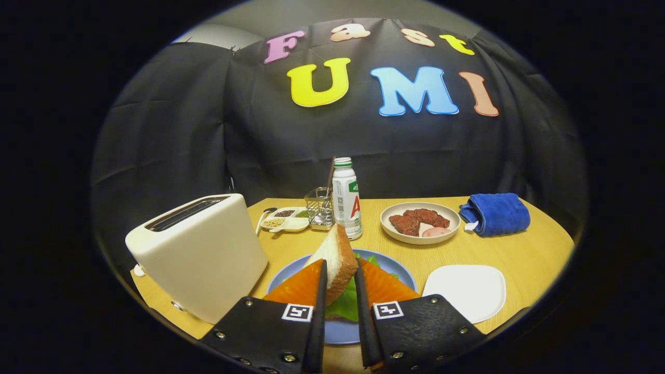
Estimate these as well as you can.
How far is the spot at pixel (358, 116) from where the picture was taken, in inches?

24.4 in, roughly.

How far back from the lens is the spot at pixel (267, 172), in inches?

Looks like 29.8 in.

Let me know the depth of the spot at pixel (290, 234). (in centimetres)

Maybe 39.9 cm.

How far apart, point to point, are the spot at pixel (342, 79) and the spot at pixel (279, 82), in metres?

approx 0.325 m

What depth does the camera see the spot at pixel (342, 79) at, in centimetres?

That's 58.9 cm.

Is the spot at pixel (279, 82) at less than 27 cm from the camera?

no

